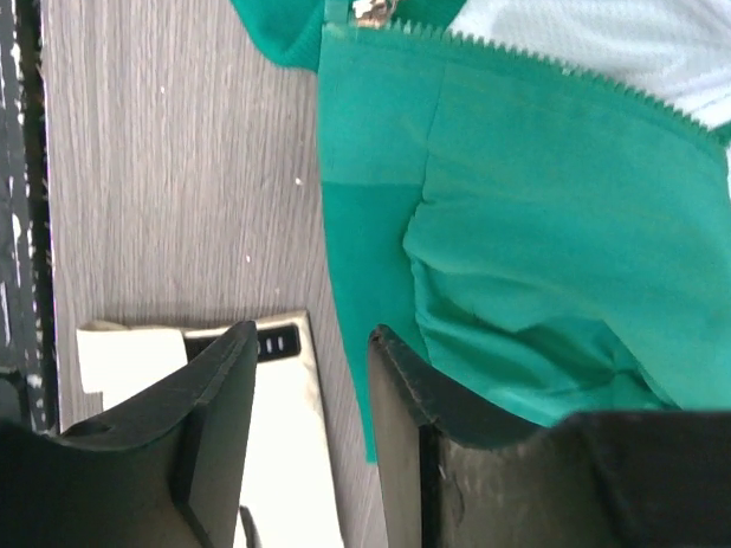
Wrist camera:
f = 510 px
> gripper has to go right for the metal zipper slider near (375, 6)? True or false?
True.
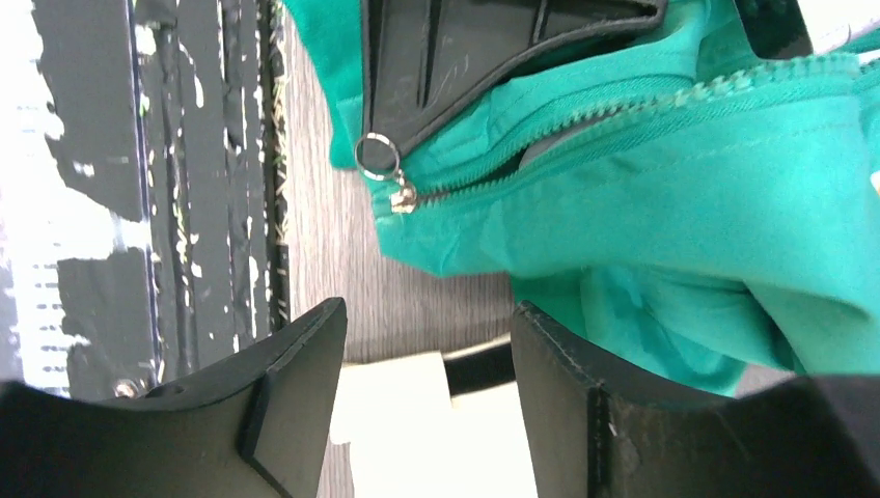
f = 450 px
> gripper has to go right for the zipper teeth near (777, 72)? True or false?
True.
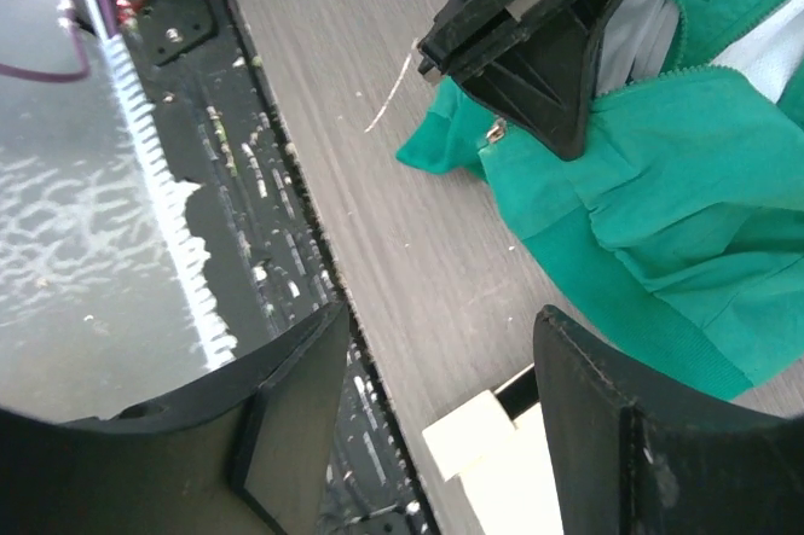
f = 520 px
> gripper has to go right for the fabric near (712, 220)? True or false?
True.
